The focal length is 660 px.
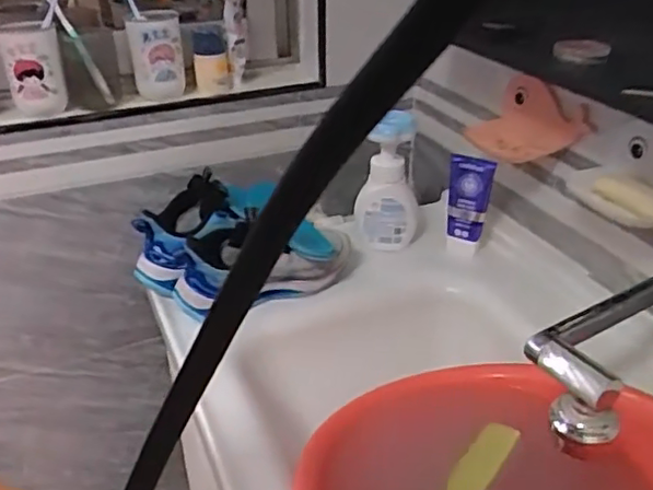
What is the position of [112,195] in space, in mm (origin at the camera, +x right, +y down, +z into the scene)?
(-327, -76, 1009)

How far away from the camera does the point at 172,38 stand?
0.976 metres

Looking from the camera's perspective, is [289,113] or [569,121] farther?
[289,113]

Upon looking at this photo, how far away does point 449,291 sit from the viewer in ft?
2.885

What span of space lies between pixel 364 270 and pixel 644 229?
360 millimetres

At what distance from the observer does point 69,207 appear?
99.1 cm

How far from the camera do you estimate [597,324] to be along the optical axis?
0.540 m

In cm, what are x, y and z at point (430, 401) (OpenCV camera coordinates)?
(11.2, 16.9, 71.3)

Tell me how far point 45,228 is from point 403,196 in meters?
0.531

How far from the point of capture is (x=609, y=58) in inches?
27.67

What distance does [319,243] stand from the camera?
2.741ft

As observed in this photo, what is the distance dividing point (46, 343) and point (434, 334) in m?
0.633

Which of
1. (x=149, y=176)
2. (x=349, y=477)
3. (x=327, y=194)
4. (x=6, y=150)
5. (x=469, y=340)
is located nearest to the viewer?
(x=349, y=477)

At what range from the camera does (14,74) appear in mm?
898

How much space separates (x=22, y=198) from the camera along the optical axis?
0.948 m

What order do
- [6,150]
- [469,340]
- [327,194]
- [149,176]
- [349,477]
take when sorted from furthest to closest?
[327,194] → [149,176] → [6,150] → [469,340] → [349,477]

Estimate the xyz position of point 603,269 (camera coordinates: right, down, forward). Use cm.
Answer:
(34.7, 3.1, 82.9)

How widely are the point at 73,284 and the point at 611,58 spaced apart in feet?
2.697

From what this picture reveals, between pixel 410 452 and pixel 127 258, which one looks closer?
pixel 410 452

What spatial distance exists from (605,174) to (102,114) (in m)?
0.685

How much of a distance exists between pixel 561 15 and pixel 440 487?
533 millimetres

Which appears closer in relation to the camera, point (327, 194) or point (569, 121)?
point (569, 121)

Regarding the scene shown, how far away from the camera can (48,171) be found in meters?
0.947
